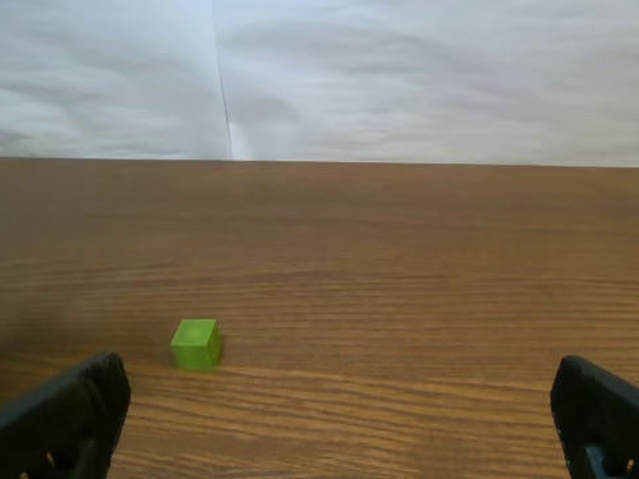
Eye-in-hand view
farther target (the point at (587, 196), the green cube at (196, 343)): point at (587, 196)
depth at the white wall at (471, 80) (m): 0.558
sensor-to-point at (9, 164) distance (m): 0.692
